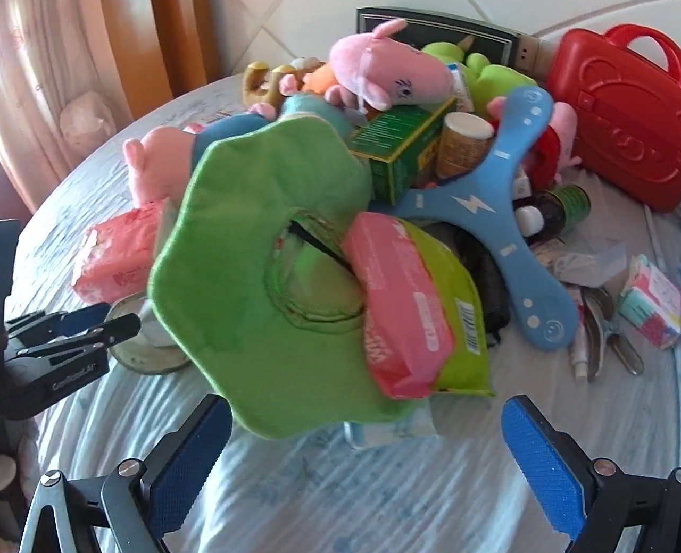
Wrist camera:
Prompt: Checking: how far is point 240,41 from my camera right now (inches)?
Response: 27.0 inches.

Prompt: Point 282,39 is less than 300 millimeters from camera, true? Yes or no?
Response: No.

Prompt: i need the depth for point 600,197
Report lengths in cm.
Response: 36.4 centimeters.

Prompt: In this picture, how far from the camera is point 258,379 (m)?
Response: 0.160 meters.

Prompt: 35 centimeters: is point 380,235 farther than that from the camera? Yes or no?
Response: No.

